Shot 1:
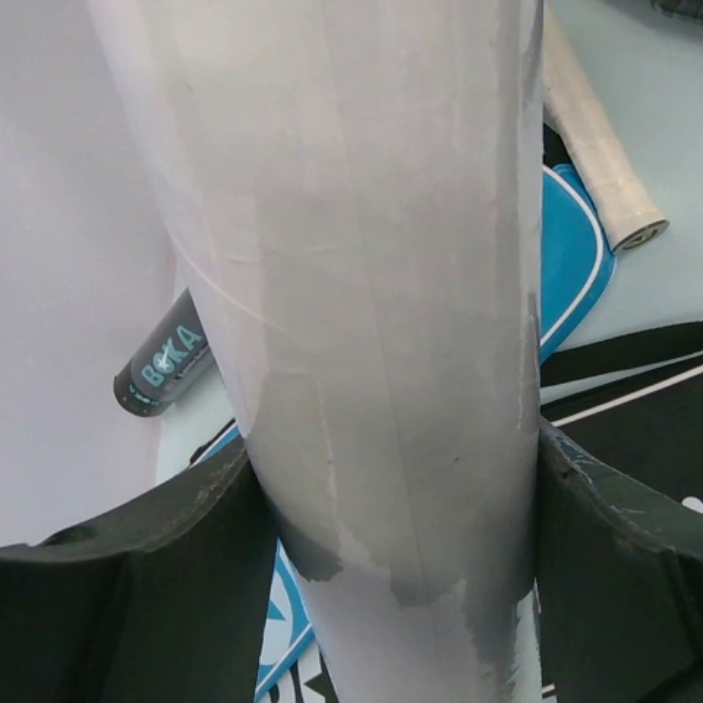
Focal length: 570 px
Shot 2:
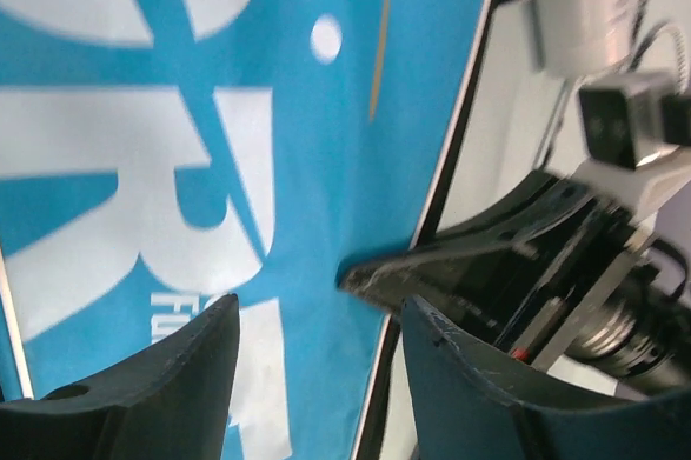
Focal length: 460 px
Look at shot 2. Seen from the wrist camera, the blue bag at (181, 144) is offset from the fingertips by six centimetres left.
